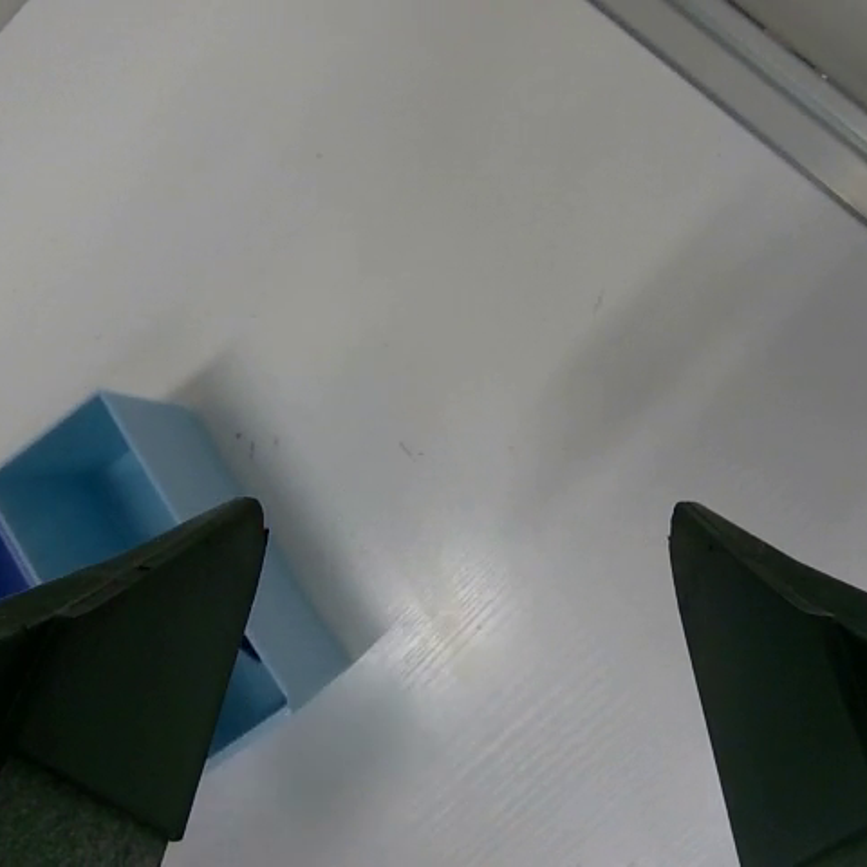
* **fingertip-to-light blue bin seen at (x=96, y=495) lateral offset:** 0.207 m to the left
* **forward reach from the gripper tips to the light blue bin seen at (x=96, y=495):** 0.133 m
